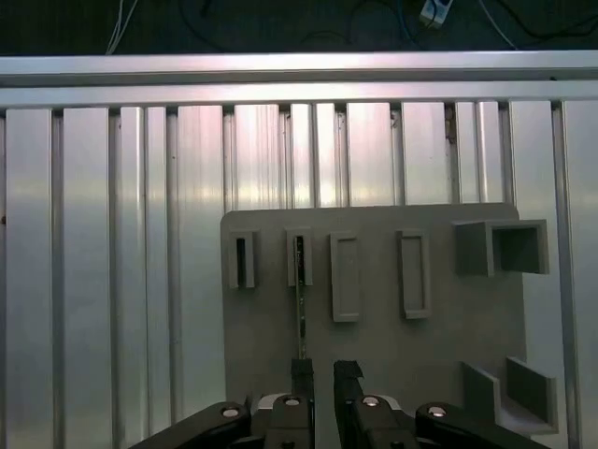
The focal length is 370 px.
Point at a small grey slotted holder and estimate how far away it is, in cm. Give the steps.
Pixel: (414, 287)
Endpoints: (225, 331), (523, 320)
Size in the image = √((523 − 225)² + (331 − 320)²) = 298 px
True size ≈ 20.5 cm
Depth = focal length × true size ÷ size in the image = 370 × 20.5 ÷ 298 = 25.5 cm
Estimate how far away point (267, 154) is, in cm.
26.1
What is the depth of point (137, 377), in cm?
25.1
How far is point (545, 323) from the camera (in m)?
0.260
